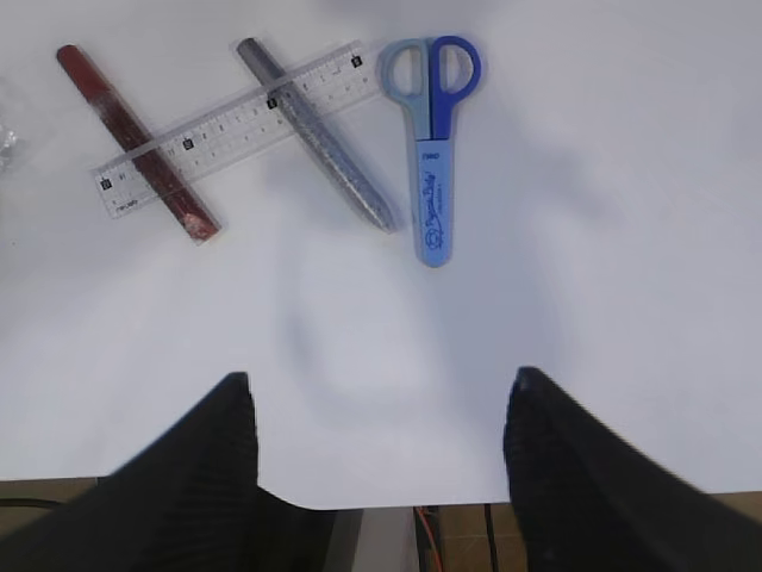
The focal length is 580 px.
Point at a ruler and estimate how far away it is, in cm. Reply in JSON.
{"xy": [242, 125], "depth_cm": 31.3}
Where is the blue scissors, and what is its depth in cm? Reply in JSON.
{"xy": [430, 107], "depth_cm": 31.6}
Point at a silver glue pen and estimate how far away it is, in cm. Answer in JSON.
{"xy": [298, 110], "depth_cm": 31.1}
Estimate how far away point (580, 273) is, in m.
0.32
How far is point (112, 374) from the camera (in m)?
0.34
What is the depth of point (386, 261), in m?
0.33
